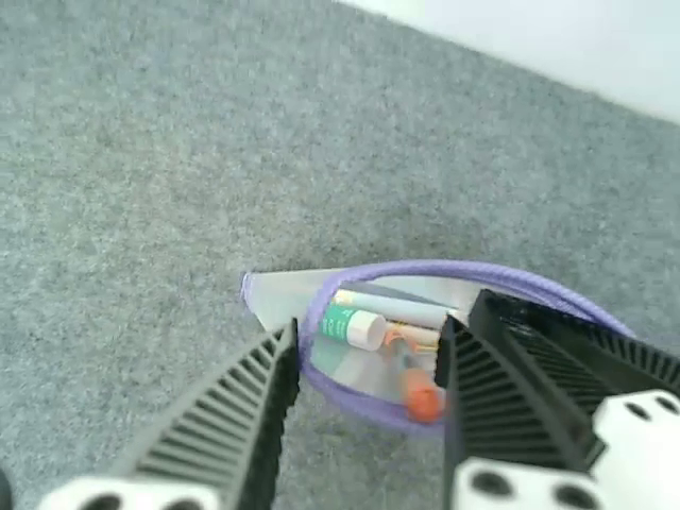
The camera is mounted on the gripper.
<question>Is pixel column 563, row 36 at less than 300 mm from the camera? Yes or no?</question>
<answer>no</answer>
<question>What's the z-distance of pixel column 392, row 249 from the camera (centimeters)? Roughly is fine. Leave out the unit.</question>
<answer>36</answer>
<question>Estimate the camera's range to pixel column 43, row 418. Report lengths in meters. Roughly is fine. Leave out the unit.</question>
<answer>0.28</answer>
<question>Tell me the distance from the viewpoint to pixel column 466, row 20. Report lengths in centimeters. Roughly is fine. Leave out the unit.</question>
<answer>42</answer>
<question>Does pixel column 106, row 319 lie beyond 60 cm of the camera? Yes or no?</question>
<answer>no</answer>
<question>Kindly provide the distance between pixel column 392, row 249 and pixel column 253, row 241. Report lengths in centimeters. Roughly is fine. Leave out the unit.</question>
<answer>10</answer>
